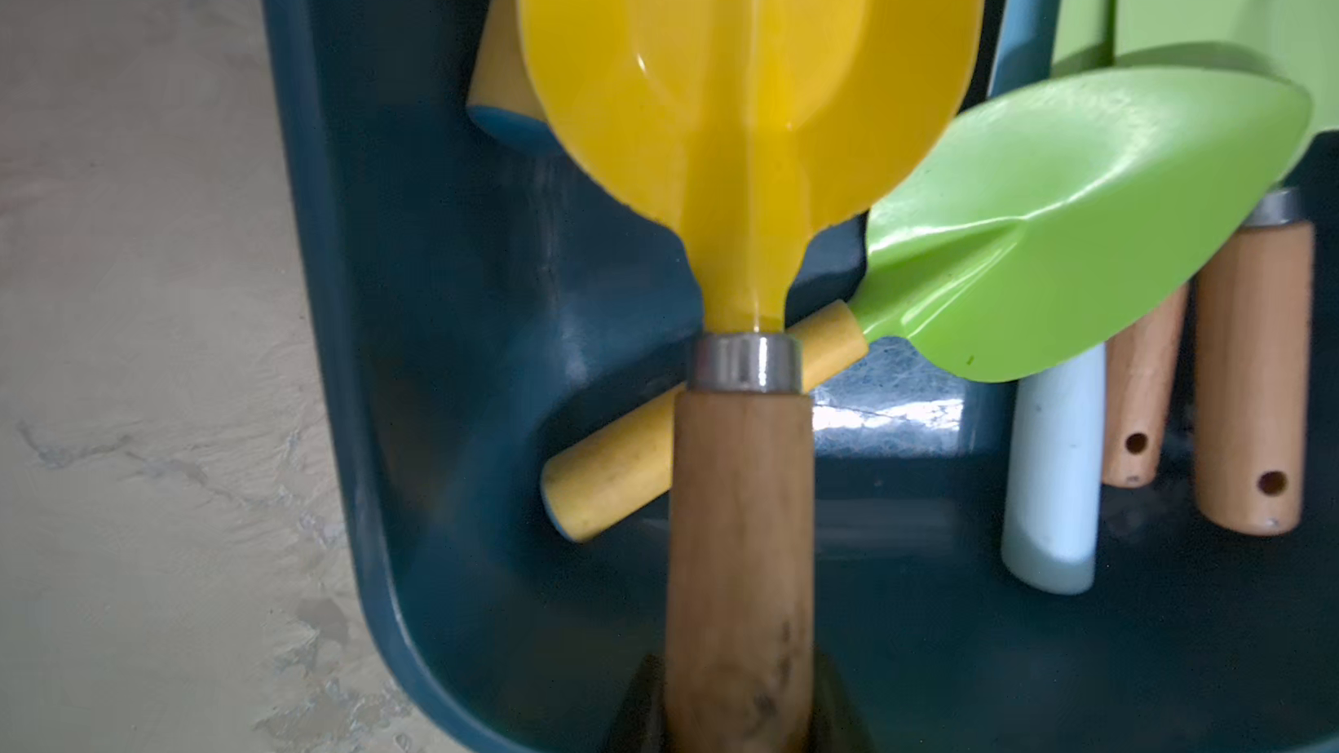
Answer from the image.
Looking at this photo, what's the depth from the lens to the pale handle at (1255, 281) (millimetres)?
Depth: 140 mm.
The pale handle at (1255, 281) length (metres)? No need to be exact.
Around 0.08 m, longest side.
